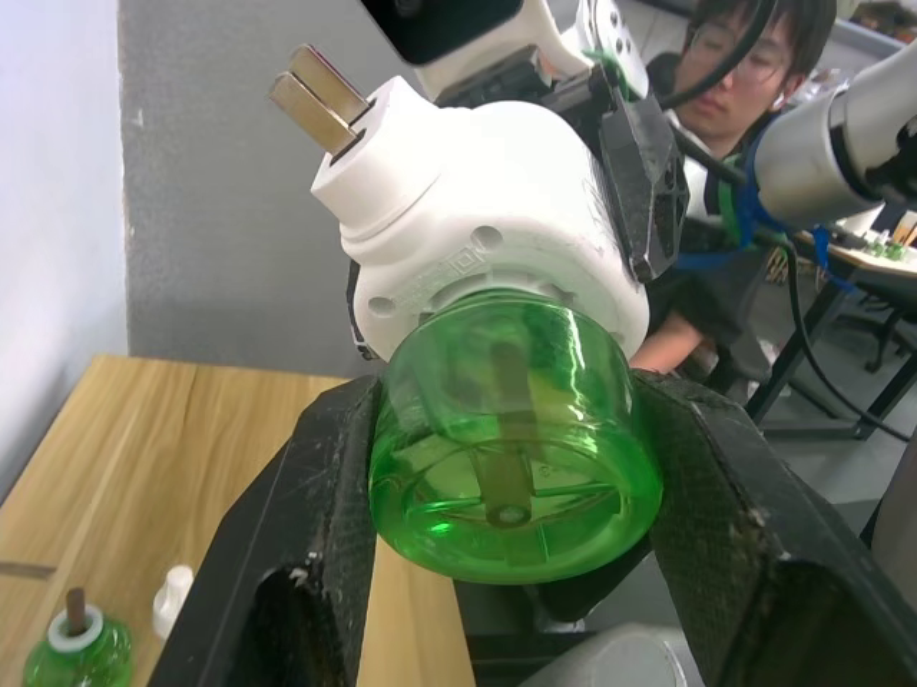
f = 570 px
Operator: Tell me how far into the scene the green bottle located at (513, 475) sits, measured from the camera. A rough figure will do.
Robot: 8cm
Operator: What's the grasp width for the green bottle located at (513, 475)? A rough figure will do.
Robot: 4cm
